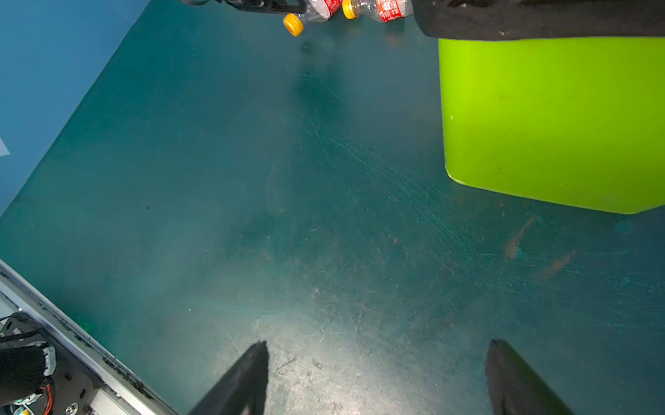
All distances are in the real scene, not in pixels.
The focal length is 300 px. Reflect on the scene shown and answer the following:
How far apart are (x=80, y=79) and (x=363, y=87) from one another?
1.841ft

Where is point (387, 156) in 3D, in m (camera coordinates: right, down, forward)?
(0.077, -0.068, 0.406)

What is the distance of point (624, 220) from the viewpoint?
296 millimetres

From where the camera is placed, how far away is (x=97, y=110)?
61.8 centimetres

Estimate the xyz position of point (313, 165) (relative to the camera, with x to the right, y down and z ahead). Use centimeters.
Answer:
(-2.4, -5.8, 43.9)

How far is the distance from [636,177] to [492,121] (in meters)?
0.137

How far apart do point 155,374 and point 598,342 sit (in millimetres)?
526

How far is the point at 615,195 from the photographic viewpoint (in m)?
0.263

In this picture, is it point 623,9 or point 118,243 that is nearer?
point 623,9

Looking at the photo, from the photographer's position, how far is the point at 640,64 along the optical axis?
0.403ft

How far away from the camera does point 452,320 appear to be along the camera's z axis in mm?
333

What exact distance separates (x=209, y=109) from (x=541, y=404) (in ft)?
1.847

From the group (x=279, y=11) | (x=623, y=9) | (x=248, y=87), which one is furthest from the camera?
(x=248, y=87)

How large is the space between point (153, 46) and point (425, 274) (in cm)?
64.6

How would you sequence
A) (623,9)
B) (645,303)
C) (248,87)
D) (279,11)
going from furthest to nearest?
(248,87)
(279,11)
(645,303)
(623,9)

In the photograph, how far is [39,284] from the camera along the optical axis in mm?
549

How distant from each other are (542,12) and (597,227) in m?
0.305

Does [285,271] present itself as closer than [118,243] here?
Yes

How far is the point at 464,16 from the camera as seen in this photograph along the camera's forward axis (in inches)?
4.96

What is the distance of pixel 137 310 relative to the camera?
476 mm

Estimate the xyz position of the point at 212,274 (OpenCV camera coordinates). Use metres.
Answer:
(-0.161, 0.085, 0.449)

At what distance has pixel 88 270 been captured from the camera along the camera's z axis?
0.523m

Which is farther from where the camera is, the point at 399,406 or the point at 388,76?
the point at 388,76
